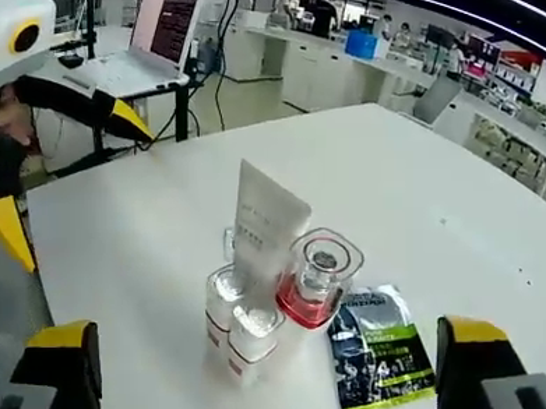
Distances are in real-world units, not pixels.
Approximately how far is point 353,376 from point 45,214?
1.531 feet

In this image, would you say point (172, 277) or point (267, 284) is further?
point (172, 277)

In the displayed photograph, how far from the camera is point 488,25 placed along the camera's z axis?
3.461 meters

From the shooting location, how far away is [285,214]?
0.560ft

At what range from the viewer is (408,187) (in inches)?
22.73

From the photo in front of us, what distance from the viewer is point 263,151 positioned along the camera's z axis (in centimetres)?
60.2

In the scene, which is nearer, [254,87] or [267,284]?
[267,284]

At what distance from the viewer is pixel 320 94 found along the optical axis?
9.009 ft

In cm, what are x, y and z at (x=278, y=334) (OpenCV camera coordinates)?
(0.4, 8.8, 18.5)

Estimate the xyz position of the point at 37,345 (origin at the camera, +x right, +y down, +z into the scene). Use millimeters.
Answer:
(-79, 49, 67)

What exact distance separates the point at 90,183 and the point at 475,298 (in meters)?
0.642

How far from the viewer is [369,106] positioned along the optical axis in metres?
1.042

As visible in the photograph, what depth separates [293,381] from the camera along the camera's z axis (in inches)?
9.67

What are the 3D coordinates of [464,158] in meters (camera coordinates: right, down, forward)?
(0.621, -0.142, 0.801)

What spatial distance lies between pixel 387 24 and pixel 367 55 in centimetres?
303.5

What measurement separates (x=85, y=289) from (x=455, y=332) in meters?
0.346

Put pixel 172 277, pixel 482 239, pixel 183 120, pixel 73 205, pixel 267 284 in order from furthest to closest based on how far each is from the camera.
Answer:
pixel 183 120 → pixel 482 239 → pixel 73 205 → pixel 172 277 → pixel 267 284

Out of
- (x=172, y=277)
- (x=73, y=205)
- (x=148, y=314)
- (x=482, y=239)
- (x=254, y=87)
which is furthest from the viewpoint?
(x=254, y=87)

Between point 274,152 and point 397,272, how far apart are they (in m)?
0.349

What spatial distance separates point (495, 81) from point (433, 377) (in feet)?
16.825

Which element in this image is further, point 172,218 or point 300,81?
point 300,81

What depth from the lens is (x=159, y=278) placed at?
0.319 meters

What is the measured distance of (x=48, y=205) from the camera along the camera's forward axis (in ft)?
1.202
